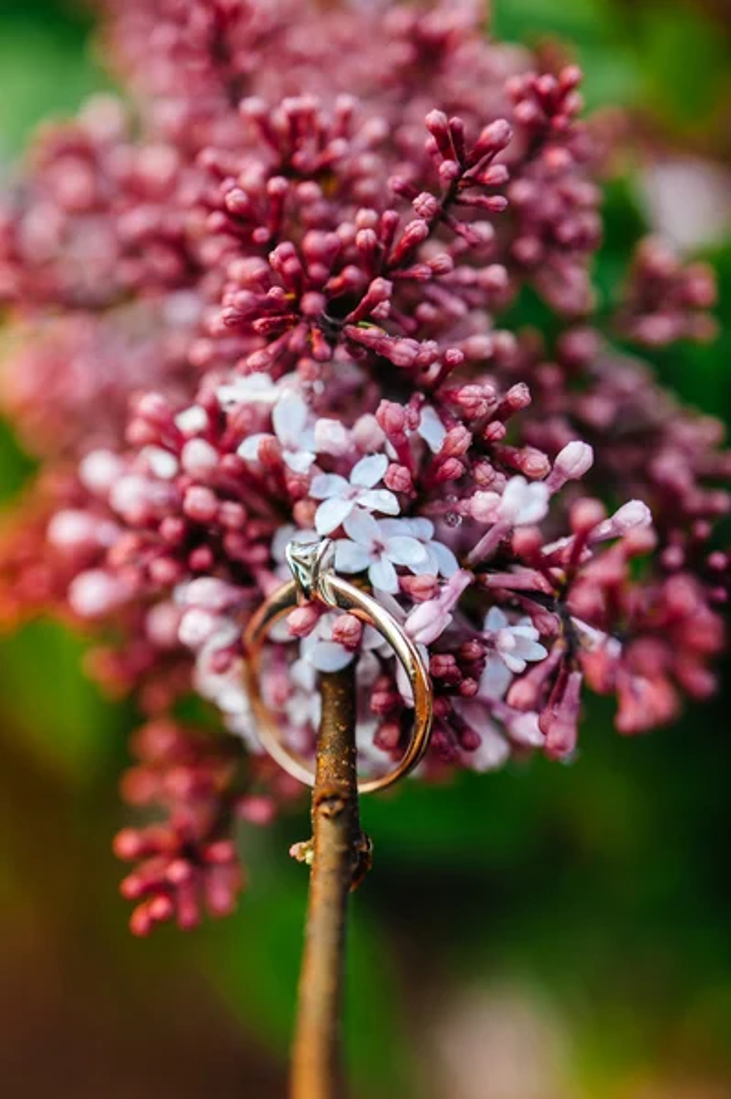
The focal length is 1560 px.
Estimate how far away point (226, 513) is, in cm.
16.3
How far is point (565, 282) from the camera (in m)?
0.186
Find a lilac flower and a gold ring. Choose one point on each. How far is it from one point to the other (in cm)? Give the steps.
Lilac flower: pixel (376, 550), depth ≈ 15.1 cm
Gold ring: pixel (356, 605), depth ≈ 14.7 cm
Offset in the image plane ≈ 0.6 cm
Depth offset = 15.1 − 14.7 = 0.4 cm
Distance = √(offset in the image plane² + depth offset²) = √(0.6² + 0.4²) = 0.7 cm
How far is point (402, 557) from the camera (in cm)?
14.9
